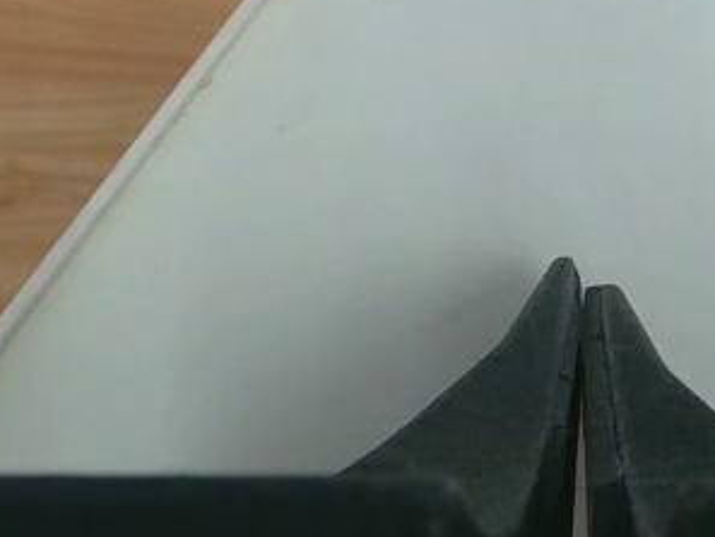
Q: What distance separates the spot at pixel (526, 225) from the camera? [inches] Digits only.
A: 6
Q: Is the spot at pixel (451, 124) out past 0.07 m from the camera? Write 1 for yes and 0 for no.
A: 1
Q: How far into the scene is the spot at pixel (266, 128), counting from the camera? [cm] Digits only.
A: 17
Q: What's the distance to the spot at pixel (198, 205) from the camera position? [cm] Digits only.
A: 16
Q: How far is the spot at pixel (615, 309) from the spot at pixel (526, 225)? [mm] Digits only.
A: 36
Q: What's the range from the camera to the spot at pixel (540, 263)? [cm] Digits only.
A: 16
